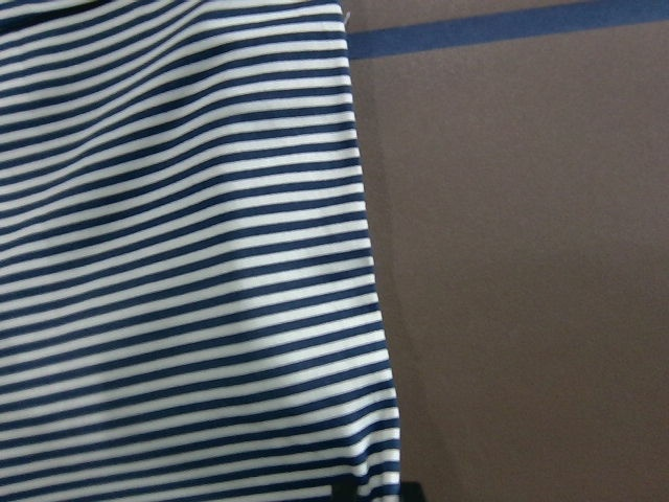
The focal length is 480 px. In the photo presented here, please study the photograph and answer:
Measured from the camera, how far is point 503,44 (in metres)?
0.171

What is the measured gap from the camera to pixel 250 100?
0.551 ft

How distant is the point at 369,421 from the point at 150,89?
5.43 inches

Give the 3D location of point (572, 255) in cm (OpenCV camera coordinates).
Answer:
(8.0, 0.2, 16.4)

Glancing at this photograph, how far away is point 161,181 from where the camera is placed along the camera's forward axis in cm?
17.2

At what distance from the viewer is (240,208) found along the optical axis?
0.162 meters

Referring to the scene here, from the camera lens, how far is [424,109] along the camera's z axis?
0.172m

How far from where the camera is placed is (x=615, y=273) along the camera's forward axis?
0.162 meters

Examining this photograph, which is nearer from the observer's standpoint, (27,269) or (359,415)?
(359,415)

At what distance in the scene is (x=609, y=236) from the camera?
0.534 feet

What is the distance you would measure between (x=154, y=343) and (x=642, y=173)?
17.5cm

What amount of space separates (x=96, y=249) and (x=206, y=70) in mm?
75

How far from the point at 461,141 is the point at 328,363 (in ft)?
0.292

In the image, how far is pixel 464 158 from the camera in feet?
0.557

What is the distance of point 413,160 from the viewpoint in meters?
0.171

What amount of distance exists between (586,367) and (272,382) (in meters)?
0.104

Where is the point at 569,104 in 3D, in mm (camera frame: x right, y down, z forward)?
(81, -50, 167)

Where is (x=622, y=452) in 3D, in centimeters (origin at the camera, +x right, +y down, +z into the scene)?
(9.4, 6.6, 15.7)

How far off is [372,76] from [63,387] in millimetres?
154
